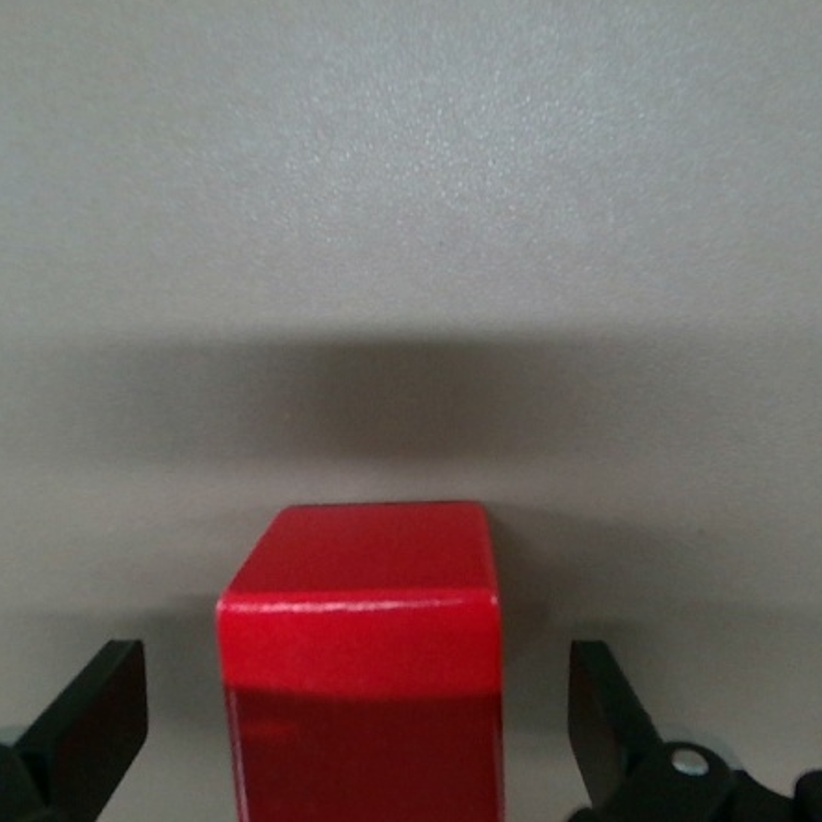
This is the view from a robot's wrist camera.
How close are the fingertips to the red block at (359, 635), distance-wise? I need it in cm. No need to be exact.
5cm

